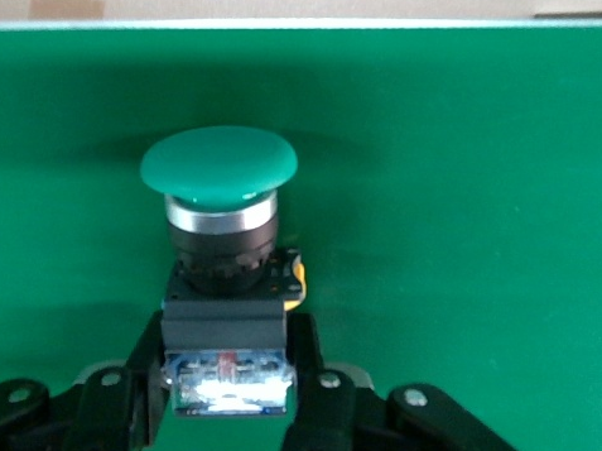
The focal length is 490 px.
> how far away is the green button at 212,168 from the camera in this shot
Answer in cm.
It's about 12.2 cm away.
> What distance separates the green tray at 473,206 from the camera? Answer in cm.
Depth: 14.2 cm.
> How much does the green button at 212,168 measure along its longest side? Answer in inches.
Around 1.5 in, longest side.
